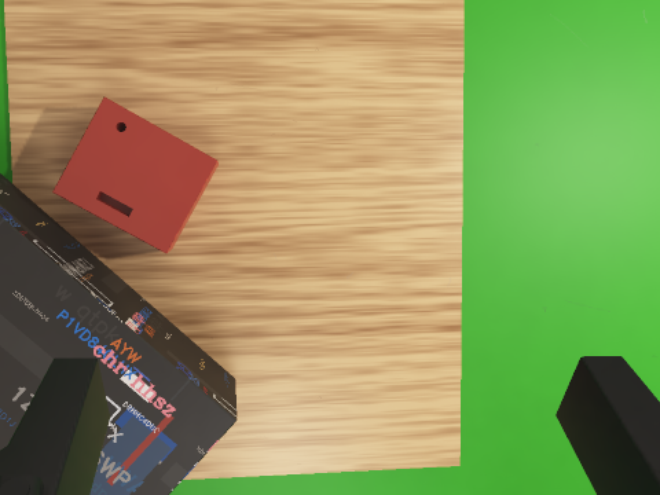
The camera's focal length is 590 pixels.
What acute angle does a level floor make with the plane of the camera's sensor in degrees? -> 11 deg.
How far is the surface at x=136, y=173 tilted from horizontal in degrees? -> 0 deg.
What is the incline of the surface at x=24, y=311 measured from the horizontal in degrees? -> 0 deg.
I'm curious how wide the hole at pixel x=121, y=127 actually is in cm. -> 0.5 cm.
